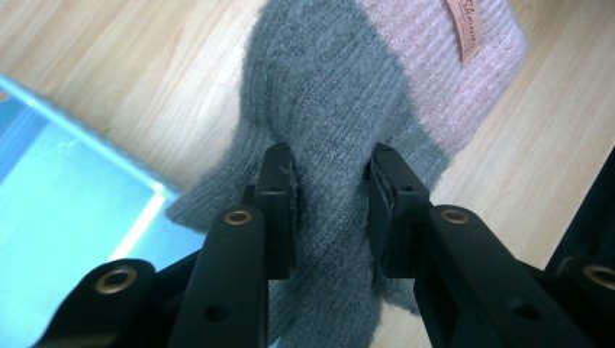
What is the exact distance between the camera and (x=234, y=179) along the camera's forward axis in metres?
0.15

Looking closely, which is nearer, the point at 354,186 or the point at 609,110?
the point at 354,186

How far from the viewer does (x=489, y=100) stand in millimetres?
130

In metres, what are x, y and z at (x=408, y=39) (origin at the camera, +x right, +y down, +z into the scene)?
(0.035, -0.046, 0.108)

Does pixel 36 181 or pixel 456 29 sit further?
pixel 36 181

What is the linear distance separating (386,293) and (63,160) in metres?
0.27

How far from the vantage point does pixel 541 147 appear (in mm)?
250

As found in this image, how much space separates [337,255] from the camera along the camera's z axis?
10.3cm

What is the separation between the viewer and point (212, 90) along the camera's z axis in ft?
0.85

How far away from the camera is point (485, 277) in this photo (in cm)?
5.7

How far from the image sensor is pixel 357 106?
103 mm

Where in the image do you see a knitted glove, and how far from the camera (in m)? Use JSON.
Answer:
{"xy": [377, 94], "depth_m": 0.104}

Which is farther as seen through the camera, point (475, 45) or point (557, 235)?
point (557, 235)

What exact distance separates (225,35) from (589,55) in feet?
1.00

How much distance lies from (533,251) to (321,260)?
22.1 centimetres

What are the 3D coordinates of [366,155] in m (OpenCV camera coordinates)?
(0.020, -0.006, 0.103)

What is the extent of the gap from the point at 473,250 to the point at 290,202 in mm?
44

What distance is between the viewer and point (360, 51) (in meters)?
0.10
